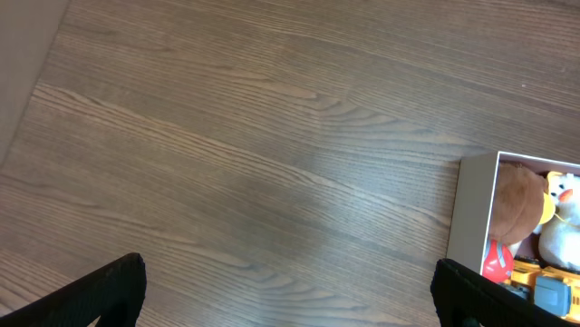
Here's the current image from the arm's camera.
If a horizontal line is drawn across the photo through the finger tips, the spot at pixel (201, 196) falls above it.
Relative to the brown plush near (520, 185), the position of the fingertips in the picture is lower.
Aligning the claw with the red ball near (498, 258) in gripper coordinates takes 26.0 centimeters right and 19.4 centimeters down.
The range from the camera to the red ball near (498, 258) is 36.5 centimeters.
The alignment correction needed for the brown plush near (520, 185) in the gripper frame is 28.2 centimeters right and 10.9 centimeters down.
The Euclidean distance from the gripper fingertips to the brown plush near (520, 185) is 38.6 centimeters.
